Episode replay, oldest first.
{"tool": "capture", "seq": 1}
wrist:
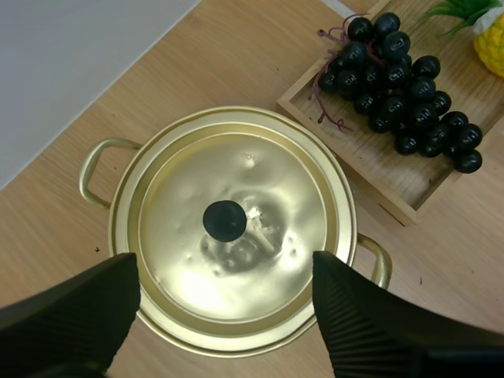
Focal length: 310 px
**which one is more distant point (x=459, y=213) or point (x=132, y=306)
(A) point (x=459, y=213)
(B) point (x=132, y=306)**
(A)

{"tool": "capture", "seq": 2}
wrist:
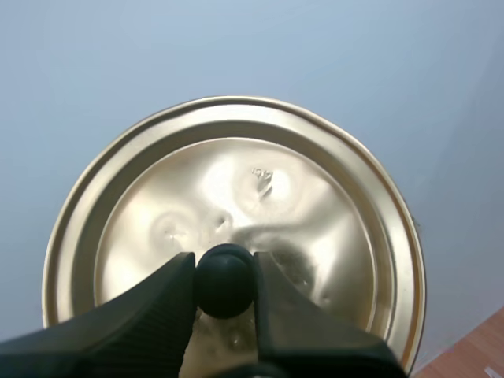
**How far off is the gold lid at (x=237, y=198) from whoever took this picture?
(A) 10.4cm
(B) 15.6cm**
(B)

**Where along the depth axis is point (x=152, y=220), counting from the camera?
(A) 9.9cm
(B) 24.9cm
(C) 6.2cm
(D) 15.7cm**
(D)

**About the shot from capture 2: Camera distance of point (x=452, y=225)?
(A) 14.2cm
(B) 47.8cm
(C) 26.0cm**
(B)

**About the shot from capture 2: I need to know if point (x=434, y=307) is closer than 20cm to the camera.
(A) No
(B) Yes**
(A)

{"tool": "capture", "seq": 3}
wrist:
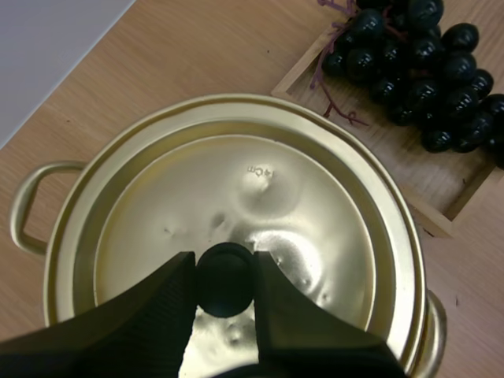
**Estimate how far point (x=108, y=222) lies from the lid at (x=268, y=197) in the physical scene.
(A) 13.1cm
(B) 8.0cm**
(B)

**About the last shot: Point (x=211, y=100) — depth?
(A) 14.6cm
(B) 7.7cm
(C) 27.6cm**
(A)

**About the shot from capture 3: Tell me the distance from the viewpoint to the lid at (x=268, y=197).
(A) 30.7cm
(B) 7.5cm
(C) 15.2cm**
(C)

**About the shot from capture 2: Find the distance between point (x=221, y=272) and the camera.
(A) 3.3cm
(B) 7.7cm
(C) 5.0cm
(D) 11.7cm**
(D)

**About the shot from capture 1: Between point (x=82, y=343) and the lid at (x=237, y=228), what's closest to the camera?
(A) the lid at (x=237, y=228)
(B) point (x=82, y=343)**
(B)

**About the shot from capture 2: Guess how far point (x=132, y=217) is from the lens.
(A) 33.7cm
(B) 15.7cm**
(B)

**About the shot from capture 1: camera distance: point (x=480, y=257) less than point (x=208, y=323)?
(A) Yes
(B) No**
(B)

